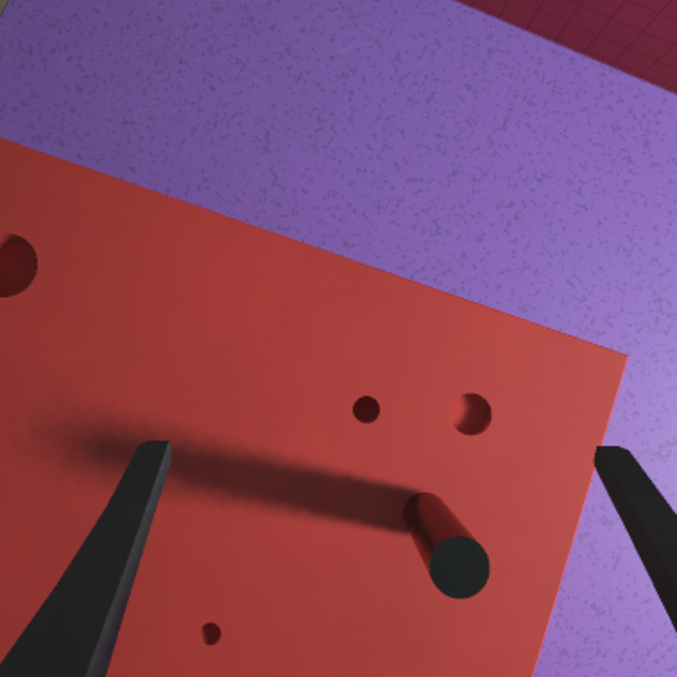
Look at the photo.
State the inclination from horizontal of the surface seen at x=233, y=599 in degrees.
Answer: 0
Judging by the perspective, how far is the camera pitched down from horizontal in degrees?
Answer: 87
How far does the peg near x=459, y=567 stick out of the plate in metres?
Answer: 0.05
